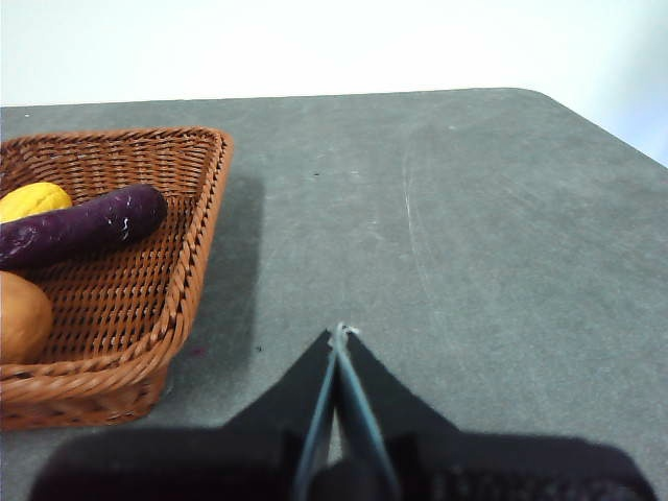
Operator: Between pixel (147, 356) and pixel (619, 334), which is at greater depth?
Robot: pixel (619, 334)
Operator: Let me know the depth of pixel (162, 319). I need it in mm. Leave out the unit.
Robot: 221
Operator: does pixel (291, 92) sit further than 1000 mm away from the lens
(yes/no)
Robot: no
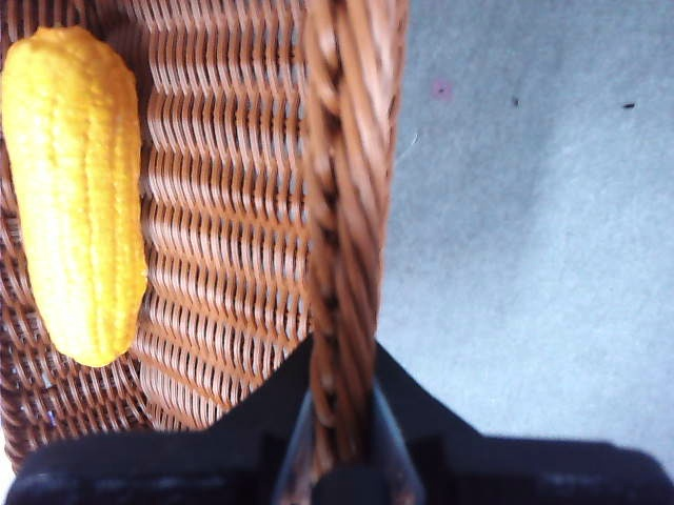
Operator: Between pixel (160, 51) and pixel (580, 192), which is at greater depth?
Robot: pixel (580, 192)
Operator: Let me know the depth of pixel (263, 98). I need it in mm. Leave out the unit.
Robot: 167
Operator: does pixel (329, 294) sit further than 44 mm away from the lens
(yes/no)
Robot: yes
